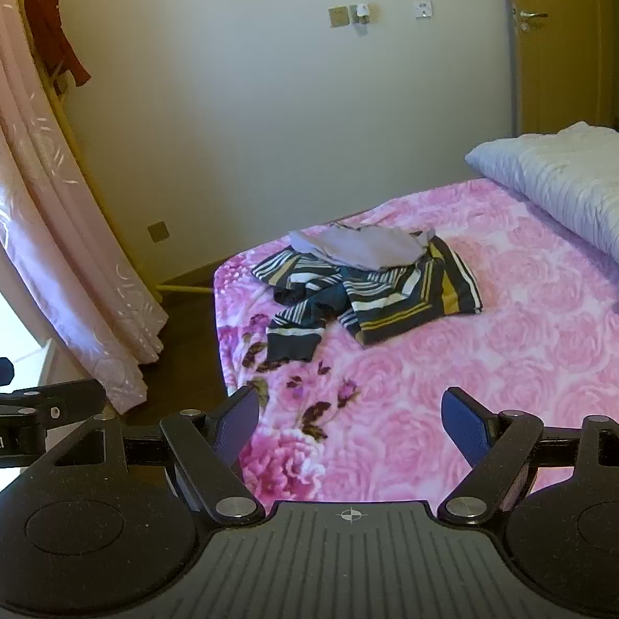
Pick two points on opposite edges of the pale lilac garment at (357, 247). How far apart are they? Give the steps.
True size ≈ 29.4 cm
Edges: (289, 243), (425, 251)
Size in the image = √((425 − 289)² + (251 − 243)²) = 136 px
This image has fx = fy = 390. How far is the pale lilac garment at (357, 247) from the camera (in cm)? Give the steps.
Distance from the camera = focal length × true size ÷ size in the image = 390 × 29.4 ÷ 136 = 84.3 cm
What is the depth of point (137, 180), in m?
1.513
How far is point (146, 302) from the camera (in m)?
1.360
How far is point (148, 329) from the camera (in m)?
1.359
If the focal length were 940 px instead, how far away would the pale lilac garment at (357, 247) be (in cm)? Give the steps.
Distance from the camera = focal length × true size ÷ size in the image = 940 × 29.4 ÷ 136 = 203.2 cm
